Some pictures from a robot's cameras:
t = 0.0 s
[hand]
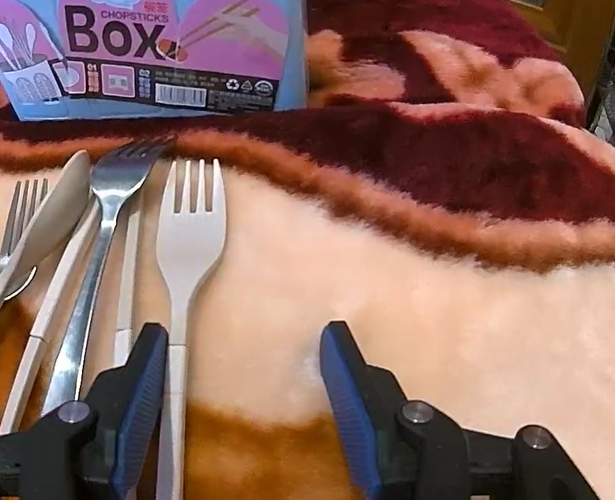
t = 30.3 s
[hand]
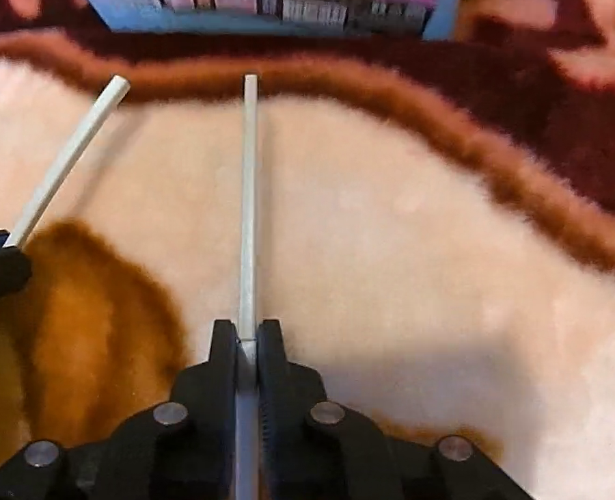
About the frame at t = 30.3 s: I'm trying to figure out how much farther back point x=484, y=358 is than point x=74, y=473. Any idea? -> 63 mm
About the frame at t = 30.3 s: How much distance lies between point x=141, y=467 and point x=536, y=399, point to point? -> 121 mm
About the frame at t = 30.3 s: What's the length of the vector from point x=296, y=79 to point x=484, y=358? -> 126 mm
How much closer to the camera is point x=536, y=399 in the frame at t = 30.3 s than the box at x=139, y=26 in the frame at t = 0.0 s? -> 41 mm
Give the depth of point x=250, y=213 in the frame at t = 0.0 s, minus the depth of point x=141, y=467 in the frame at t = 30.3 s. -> 94 mm
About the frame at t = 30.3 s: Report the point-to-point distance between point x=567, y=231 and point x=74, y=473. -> 161 mm
